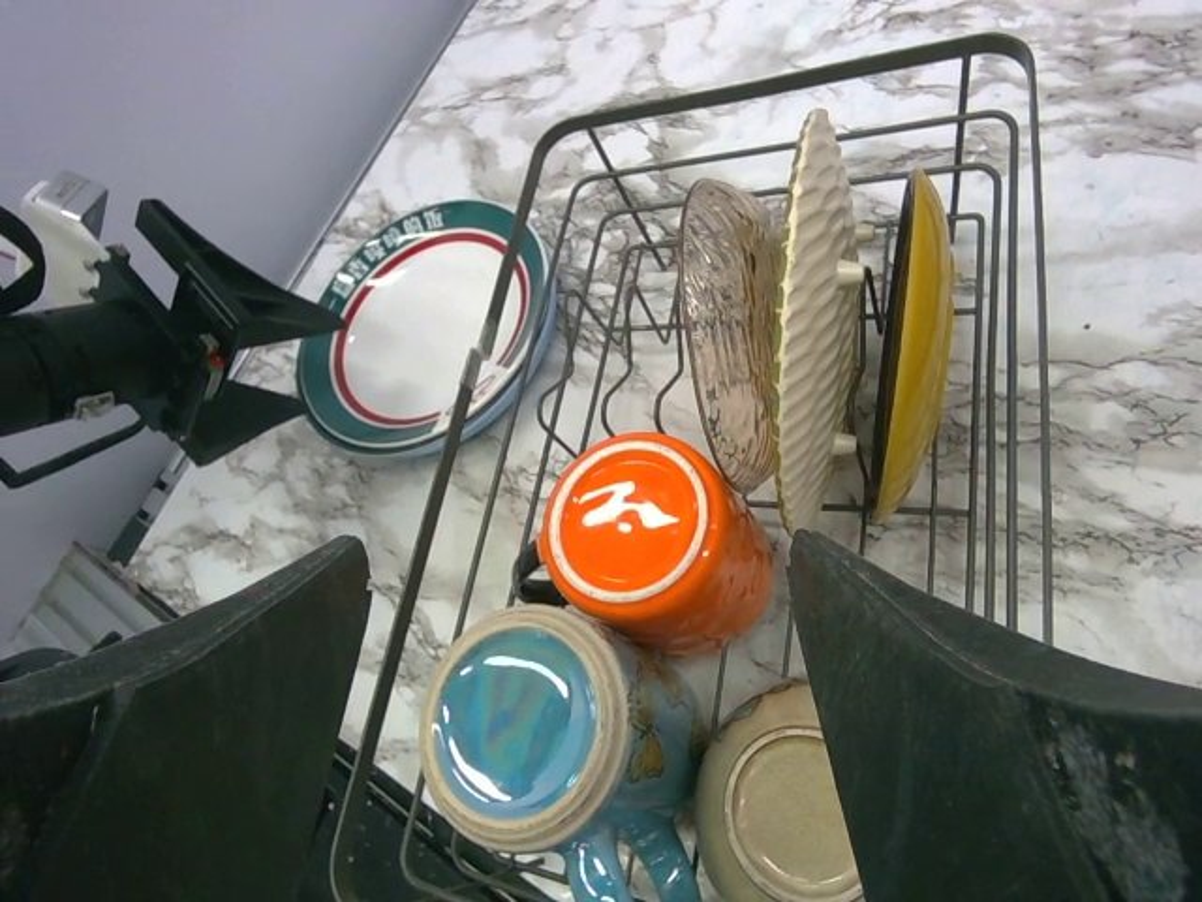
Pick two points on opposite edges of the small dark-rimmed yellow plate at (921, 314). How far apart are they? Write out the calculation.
Actual size ~ 12.2 cm
Edges: (900, 505), (933, 187)
Size in the image = sqrt((933 - 900)**2 + (505 - 187)**2) = 320 px
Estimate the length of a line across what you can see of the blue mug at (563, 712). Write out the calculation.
Actual size ~ 7.9 cm
Edges: (559, 851), (567, 610)
Size in the image = sqrt((567 - 559)**2 + (851 - 610)**2) = 241 px
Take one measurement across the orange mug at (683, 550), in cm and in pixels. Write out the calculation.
Actual size ~ 10.8 cm
Edges: (548, 500), (770, 583)
Size in the image = sqrt((770 - 548)**2 + (583 - 500)**2) = 237 px
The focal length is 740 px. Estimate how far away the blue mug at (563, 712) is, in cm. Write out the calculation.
Depth = focal length * actual size / size in the image = 740 * 7.9 / 241 = 24.3 cm
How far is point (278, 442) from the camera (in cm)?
58.6
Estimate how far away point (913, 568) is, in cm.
35.4
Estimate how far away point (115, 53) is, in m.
0.56
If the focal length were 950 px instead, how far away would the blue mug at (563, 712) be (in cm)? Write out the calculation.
Depth = focal length * actual size / size in the image = 950 * 7.9 / 241 = 31.1 cm
